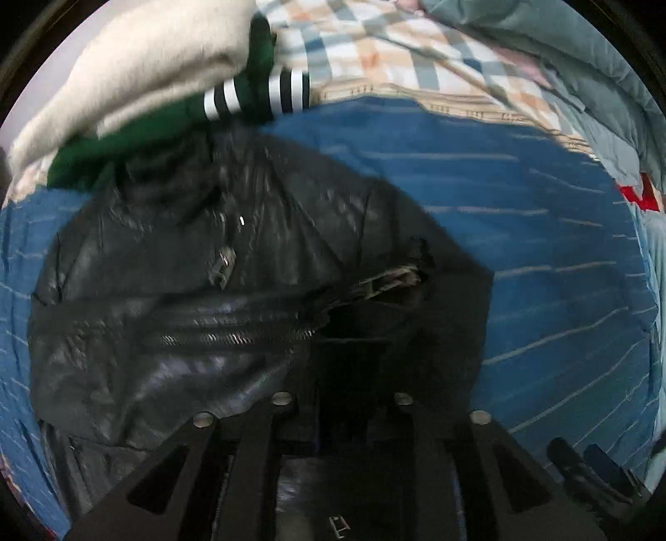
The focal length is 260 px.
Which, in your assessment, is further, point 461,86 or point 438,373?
point 461,86

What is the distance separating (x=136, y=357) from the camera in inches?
5.16

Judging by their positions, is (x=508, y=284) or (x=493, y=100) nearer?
(x=508, y=284)

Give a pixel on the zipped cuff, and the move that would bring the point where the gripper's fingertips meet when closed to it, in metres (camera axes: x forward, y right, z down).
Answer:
(399, 283), offset (0.007, 0.037, -0.035)

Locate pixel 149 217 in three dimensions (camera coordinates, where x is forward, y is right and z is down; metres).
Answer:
(0.160, -0.146, -0.052)

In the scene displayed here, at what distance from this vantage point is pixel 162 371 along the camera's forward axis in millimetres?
130

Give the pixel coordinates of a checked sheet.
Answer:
(395, 50)

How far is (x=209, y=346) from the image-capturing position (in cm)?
13.5

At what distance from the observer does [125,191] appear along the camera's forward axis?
0.549 feet

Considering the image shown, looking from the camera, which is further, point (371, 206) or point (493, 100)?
point (493, 100)

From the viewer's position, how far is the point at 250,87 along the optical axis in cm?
17.0

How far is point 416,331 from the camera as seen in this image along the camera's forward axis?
13.4 cm

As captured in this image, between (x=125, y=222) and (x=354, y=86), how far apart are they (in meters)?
0.25

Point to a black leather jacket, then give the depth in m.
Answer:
(187,258), 0.150 m

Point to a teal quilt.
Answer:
(562, 54)

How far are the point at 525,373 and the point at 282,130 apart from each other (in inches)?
11.07

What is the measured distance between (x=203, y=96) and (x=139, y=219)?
4.66 inches

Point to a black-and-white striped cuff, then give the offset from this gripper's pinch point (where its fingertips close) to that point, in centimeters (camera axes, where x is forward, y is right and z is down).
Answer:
(258, 95), offset (4.8, -6.8, -20.4)

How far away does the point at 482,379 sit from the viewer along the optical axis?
150 millimetres

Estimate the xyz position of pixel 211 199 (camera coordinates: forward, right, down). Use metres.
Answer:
(0.164, -0.089, -0.061)

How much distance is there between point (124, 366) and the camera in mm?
127

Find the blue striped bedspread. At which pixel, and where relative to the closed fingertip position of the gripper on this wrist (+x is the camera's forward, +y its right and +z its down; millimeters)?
(520,249), offset (25, 142, -60)

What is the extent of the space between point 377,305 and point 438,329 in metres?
0.04
